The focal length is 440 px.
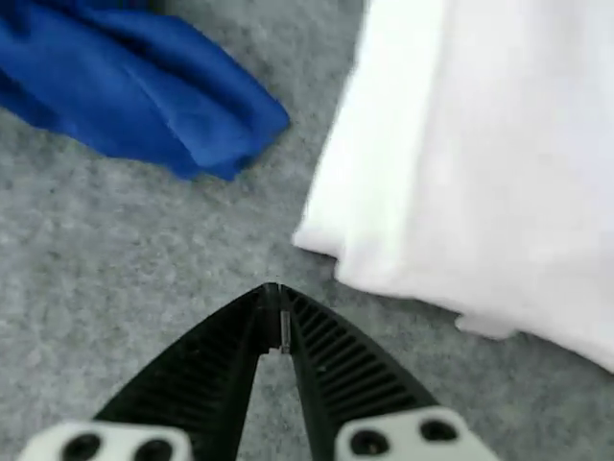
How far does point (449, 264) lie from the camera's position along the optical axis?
14.0cm

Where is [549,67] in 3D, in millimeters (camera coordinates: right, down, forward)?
(77, -48, 133)

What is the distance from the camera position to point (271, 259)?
0.145 meters

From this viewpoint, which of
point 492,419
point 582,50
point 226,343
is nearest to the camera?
point 226,343

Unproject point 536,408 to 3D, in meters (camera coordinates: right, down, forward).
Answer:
(0.087, 0.066, 0.158)

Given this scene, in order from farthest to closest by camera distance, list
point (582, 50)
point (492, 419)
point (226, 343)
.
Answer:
point (492, 419) → point (582, 50) → point (226, 343)

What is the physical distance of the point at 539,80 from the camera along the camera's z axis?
0.134 meters

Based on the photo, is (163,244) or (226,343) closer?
(226,343)

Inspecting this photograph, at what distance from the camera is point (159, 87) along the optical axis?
0.098 m

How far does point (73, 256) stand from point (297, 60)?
0.096 metres

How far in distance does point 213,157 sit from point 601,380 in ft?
0.512

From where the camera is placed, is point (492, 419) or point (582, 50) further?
point (492, 419)

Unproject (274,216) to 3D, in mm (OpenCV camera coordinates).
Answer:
(-7, -3, 142)

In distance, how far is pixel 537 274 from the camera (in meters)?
0.142

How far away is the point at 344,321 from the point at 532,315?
72 millimetres

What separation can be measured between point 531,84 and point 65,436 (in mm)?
148

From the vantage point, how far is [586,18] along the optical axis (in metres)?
0.130

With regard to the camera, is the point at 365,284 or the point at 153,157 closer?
the point at 153,157

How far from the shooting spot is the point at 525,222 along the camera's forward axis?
0.462ft

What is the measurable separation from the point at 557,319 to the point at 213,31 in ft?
0.464

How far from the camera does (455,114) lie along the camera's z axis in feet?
0.445

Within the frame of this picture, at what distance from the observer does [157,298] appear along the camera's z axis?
14.7cm
